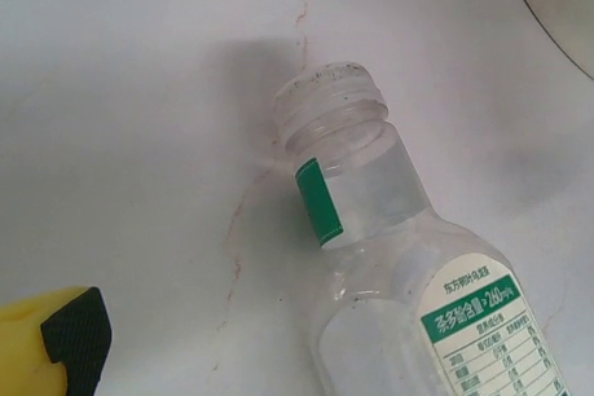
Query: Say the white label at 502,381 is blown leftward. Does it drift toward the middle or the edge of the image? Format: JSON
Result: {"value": "the middle"}
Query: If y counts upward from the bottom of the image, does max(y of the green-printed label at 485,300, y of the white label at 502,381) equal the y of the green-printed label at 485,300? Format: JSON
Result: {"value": "yes"}
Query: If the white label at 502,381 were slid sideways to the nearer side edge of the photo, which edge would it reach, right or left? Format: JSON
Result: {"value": "right"}
